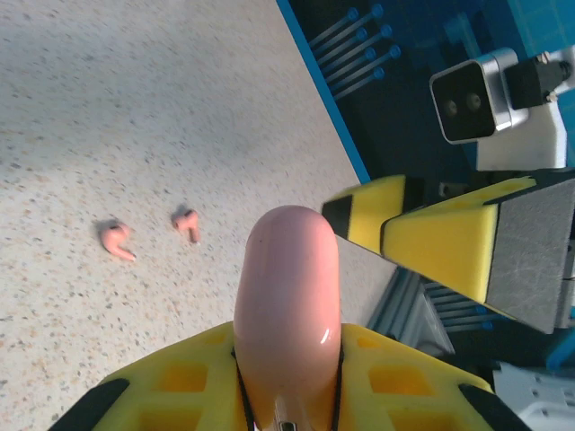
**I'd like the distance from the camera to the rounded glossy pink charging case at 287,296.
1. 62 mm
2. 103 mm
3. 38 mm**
1

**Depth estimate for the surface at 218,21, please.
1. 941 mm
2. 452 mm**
2

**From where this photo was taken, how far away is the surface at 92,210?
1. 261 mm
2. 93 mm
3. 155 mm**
1

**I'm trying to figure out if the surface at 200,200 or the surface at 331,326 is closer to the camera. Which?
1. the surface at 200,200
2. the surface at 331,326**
2

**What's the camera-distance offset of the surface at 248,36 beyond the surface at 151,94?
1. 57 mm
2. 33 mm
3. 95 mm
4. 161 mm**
4

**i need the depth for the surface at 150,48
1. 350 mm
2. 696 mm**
1

